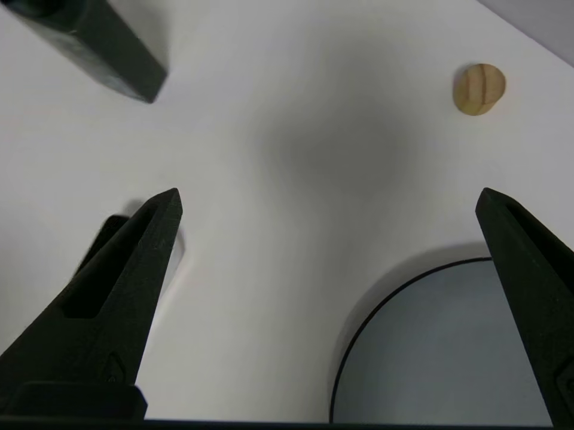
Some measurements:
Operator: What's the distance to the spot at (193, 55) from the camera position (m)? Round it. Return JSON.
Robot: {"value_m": 0.36}
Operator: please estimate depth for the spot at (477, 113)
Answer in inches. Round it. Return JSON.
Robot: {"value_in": 12}
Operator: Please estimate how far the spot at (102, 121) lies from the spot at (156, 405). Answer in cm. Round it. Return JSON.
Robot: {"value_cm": 24}
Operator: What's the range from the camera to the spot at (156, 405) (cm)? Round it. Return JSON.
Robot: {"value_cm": 29}
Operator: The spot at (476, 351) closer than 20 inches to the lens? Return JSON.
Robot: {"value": true}
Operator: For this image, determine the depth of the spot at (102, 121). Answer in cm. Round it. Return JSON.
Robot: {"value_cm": 35}
